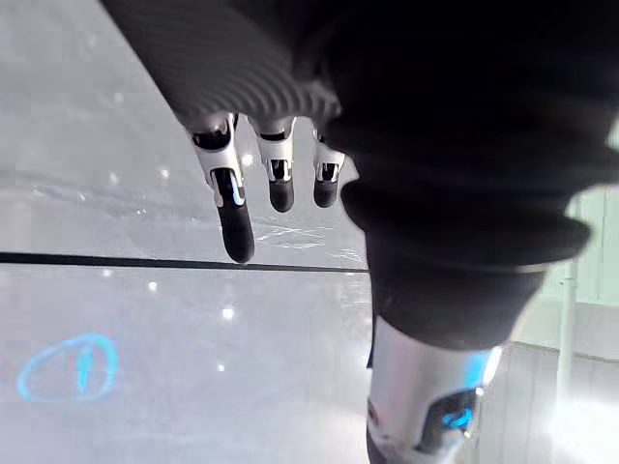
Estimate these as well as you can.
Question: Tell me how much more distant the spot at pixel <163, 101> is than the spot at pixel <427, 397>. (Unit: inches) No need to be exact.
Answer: 4

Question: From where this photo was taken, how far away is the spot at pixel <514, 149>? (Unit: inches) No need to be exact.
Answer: 2

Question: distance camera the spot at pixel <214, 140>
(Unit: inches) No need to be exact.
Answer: 5

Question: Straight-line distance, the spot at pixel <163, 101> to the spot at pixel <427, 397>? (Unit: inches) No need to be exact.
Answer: 8

